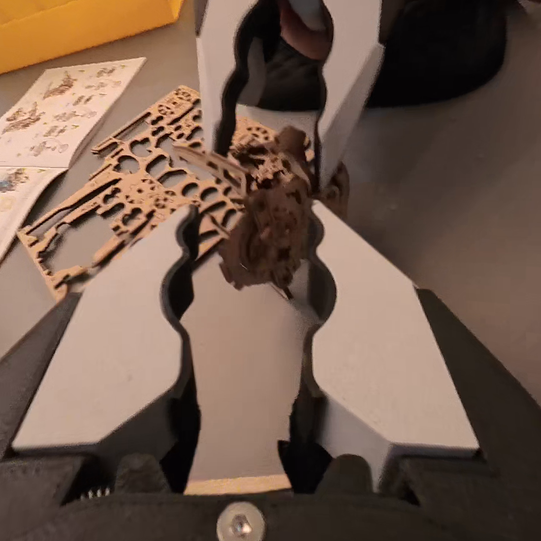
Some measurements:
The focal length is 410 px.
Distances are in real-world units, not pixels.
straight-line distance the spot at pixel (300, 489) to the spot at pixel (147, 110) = 0.30 meters.
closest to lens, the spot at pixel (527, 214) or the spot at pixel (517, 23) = The spot at pixel (527, 214).
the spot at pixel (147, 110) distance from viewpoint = 0.34 meters.
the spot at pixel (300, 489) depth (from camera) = 0.17 meters.
